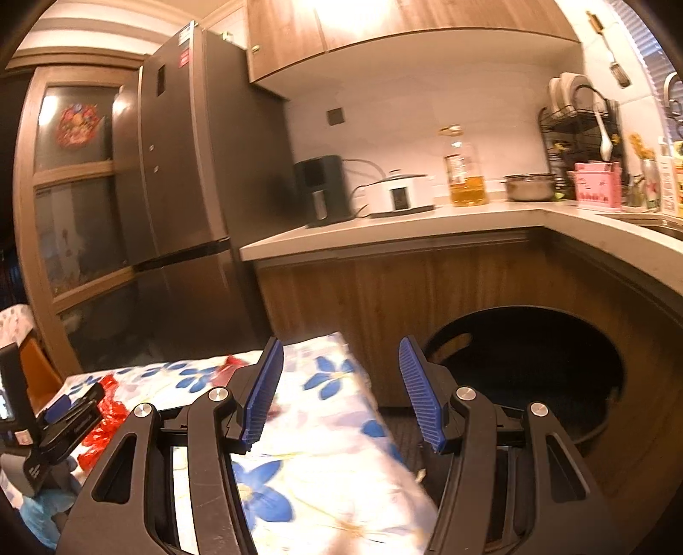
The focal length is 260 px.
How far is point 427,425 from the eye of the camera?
0.075 metres

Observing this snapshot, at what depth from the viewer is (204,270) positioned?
0.826 meters

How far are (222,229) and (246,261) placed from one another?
0.146 meters

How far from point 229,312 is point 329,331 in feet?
1.172

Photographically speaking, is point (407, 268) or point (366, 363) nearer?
point (407, 268)

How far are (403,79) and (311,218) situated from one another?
0.852 metres

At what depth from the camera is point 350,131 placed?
116.8 cm

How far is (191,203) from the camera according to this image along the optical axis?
0.757 m

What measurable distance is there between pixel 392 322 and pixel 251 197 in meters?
0.701

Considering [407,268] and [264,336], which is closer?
[407,268]

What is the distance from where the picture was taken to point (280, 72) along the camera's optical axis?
858 mm

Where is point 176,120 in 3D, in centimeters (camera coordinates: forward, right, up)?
(67.3, -57.9, 56.2)

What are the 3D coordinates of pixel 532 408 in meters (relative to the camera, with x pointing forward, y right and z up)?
(0.060, 0.062, -0.041)

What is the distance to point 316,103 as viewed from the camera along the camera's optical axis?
1.165m

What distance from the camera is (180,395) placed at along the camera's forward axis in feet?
1.084

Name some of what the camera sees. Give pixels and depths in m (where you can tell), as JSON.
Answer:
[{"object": "fridge", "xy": [184, 58]}, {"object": "oil bottle", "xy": [463, 171], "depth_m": 0.880}]

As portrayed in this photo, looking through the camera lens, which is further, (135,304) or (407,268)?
(135,304)

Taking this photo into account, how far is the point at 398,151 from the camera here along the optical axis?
113.2 cm
